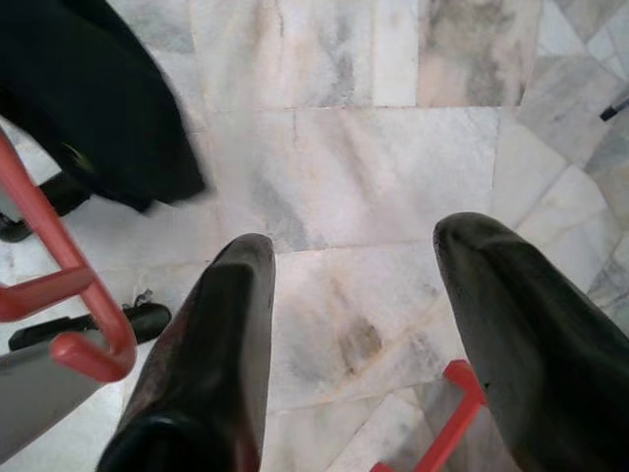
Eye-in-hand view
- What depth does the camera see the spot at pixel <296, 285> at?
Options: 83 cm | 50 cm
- 83 cm
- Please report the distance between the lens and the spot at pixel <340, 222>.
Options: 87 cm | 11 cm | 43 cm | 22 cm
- 87 cm
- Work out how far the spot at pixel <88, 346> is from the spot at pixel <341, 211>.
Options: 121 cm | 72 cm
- 72 cm
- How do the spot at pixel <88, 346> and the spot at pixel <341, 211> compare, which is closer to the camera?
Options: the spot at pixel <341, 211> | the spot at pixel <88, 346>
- the spot at pixel <88, 346>
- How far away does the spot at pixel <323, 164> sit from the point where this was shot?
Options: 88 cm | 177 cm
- 88 cm
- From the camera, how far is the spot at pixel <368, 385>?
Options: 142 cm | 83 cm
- 83 cm
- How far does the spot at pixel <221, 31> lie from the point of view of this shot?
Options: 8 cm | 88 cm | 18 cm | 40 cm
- 88 cm
